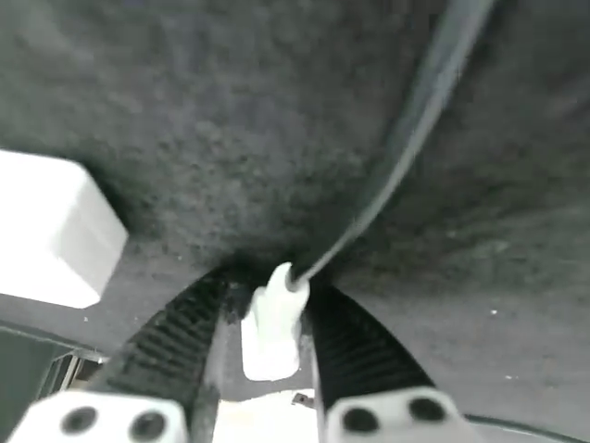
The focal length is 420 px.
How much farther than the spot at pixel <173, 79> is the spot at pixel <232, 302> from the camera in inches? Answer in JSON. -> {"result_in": 2.3}
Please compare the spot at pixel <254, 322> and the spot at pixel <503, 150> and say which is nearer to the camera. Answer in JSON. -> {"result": "spot at pixel <503, 150>"}
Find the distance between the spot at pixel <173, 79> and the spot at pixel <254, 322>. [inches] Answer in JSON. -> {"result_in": 3.2}
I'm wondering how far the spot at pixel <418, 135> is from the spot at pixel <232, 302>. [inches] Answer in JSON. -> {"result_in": 3.1}
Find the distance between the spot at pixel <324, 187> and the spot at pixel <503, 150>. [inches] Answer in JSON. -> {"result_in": 1.3}
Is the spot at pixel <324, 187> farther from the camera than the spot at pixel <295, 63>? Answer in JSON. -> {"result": true}
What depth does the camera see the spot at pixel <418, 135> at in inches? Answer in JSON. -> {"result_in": 2.7}
